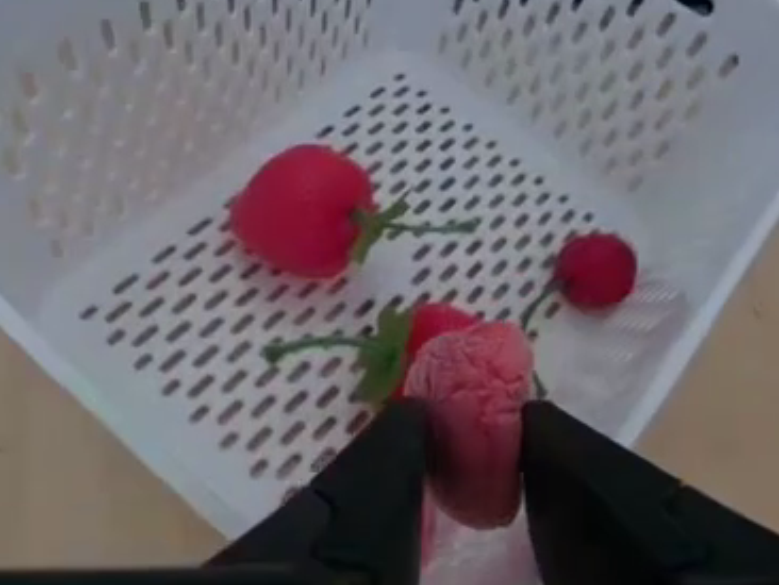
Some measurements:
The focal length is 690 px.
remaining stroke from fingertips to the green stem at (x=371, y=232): 4.4 in
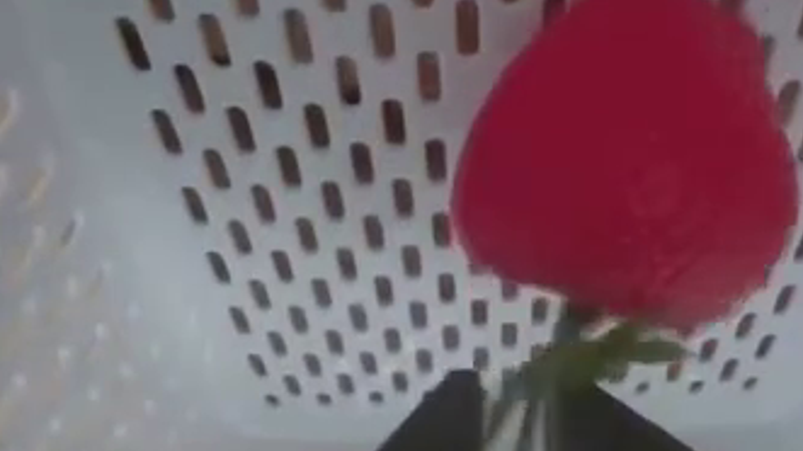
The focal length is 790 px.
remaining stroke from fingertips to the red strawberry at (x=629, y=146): 0.3 in
